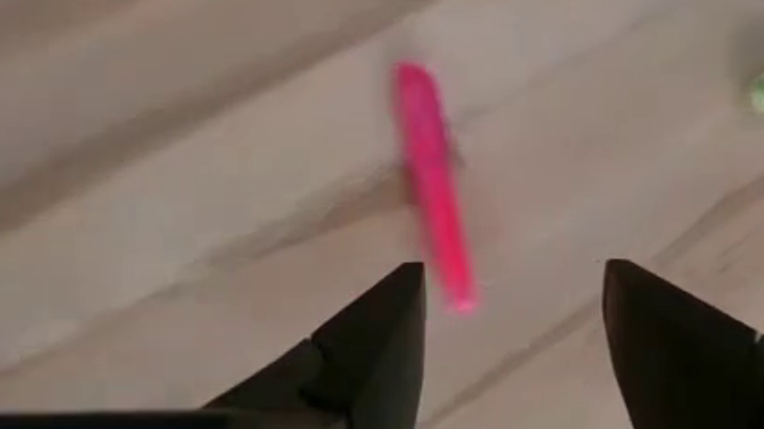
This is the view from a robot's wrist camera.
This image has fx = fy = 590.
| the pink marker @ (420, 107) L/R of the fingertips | Left. |
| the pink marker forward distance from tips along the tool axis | 11 cm. |
